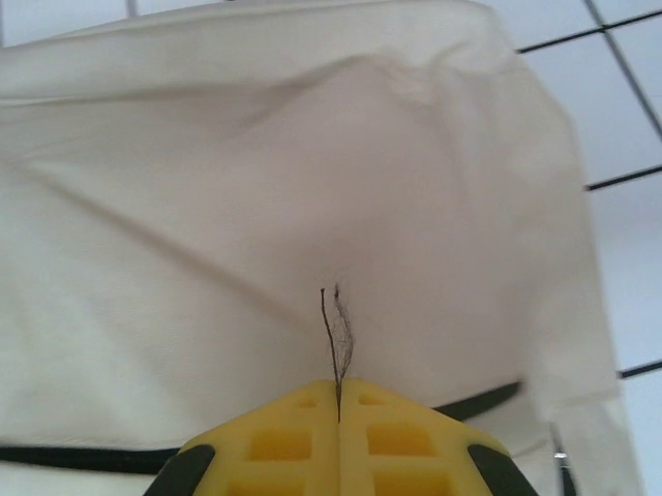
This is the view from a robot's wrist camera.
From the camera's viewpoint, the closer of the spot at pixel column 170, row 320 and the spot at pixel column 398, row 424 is the spot at pixel column 398, row 424.
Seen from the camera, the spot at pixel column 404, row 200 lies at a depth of 238 mm.
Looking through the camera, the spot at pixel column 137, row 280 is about 237 mm away.
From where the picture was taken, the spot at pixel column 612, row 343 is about 212 mm away.
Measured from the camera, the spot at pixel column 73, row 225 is 242 mm away.
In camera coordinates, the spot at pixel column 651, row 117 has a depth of 243 mm.
